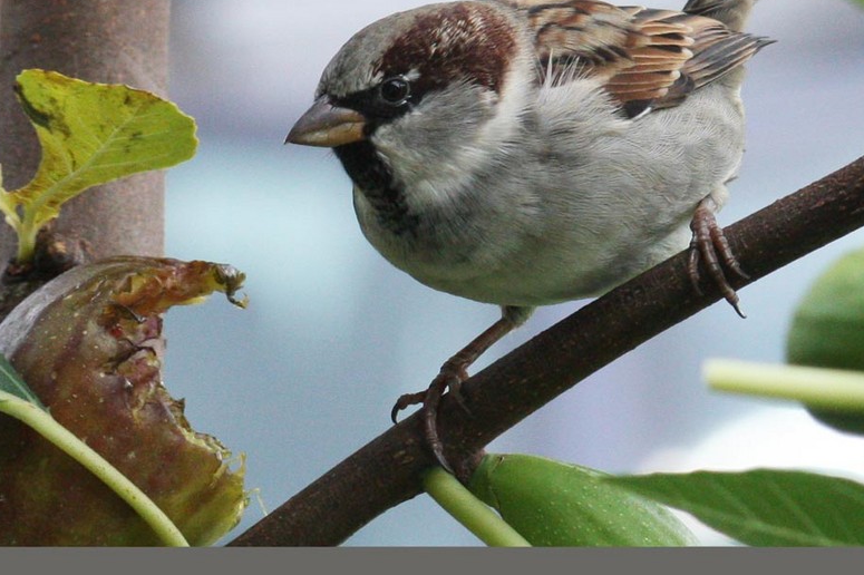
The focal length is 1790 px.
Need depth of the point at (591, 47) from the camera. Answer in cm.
Close to 47.3 cm.

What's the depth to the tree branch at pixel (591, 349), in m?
It's 0.349 m away.

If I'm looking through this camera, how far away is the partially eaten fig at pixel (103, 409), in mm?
It's about 350 mm away.

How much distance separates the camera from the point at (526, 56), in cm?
Maybe 45.5 cm.

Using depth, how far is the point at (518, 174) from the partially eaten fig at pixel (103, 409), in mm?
~127 mm

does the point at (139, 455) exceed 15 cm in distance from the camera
yes

